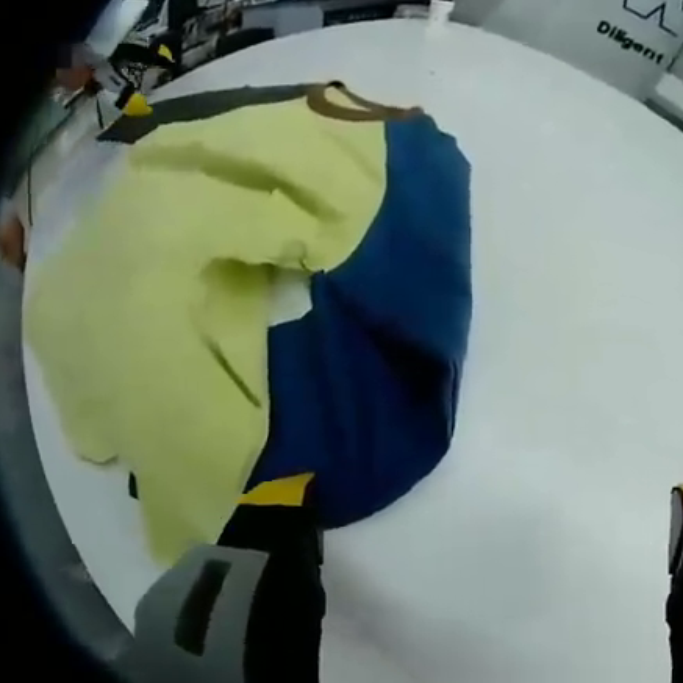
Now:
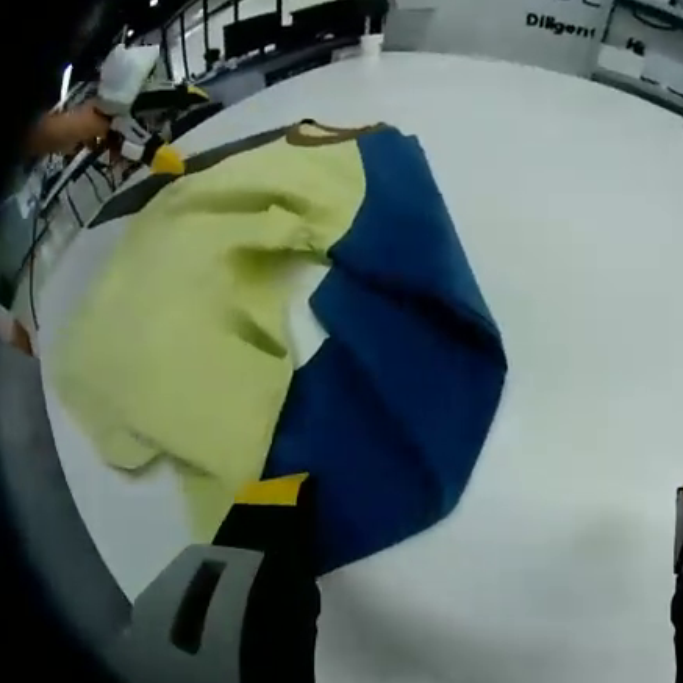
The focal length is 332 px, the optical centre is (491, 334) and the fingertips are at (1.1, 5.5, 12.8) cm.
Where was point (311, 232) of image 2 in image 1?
[307, 248]
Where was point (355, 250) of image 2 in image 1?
[357, 281]
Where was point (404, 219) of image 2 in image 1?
[420, 251]
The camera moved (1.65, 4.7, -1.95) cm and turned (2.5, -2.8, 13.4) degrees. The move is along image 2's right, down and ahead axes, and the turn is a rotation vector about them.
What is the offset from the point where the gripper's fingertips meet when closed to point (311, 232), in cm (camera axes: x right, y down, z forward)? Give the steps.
Match in image 1: (307, 248)
Lens distortion: too large to triangulate
Depth ≈ 18.9 cm
Right of the camera ≈ -11.9 cm
Down from the camera ≈ -6.8 cm
From the fingertips = (right, down, depth) - fingertips = (-11.9, -6.8, 18.9) - (1.1, 5.5, 12.8) = (-13.0, -12.3, 6.1) cm
Between the fingers? no
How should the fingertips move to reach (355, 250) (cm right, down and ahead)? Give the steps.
Match in image 1: (357, 281)
Lens distortion: too large to triangulate
Depth ≈ 18.0 cm
Right of the camera ≈ -8.0 cm
Down from the camera ≈ -5.0 cm
From the fingertips = (right, down, depth) - fingertips = (-8.0, -5.0, 18.0) - (1.1, 5.5, 12.8) = (-9.1, -10.5, 5.2) cm
Between the fingers? no
